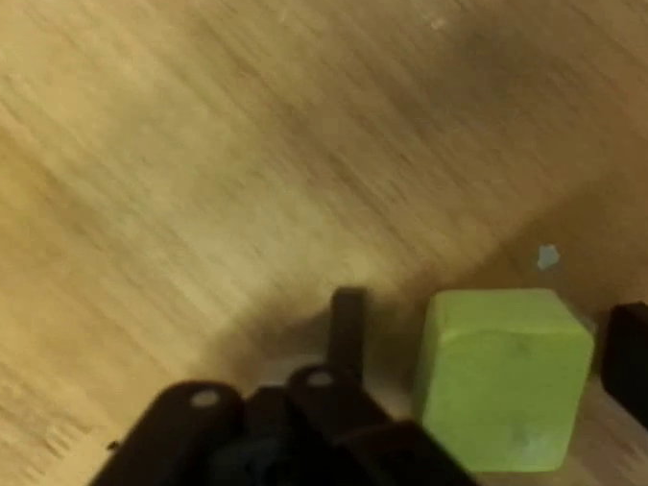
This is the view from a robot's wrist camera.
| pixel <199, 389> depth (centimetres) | 11.5 |
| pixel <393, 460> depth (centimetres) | 9.1 |
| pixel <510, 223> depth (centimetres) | 16.2 |
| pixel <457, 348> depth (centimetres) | 14.2 |
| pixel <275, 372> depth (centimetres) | 17.4 |
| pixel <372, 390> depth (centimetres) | 17.3 |
